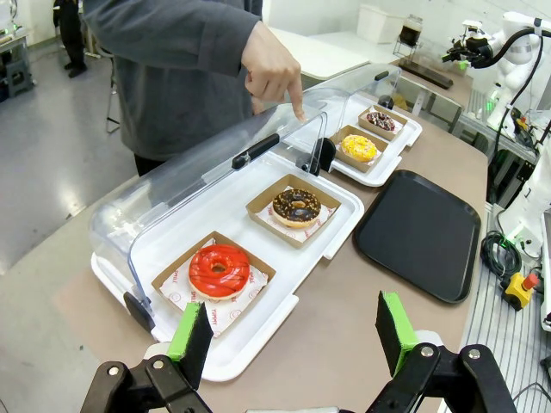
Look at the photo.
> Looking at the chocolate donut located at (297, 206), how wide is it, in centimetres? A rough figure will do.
9 centimetres.
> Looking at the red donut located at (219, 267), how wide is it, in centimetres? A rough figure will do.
9 centimetres.
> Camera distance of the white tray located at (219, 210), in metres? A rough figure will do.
0.59 metres.
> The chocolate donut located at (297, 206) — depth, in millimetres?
585 millimetres.
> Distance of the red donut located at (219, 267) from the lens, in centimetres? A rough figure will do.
46 centimetres.
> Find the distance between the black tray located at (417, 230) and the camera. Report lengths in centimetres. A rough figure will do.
63 centimetres.
